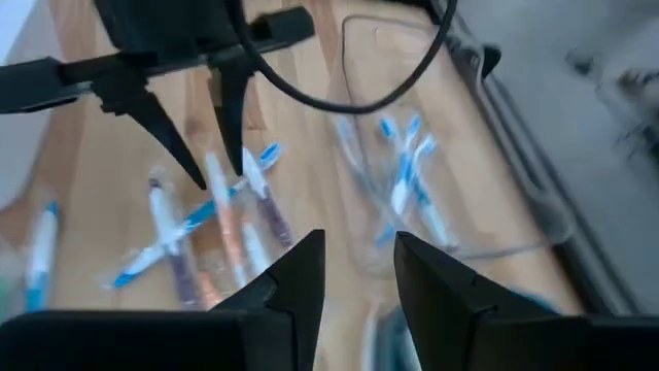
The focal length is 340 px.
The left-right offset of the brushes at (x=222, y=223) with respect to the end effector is 106mm to the left.
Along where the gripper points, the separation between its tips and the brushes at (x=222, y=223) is 172mm.
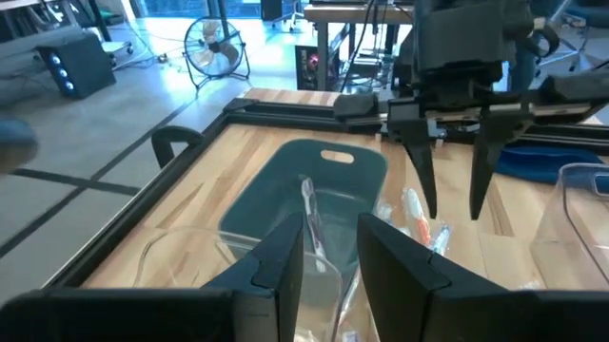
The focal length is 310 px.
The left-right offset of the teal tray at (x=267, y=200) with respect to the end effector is 60mm to the left.
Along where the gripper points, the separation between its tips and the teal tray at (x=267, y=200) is 261mm.
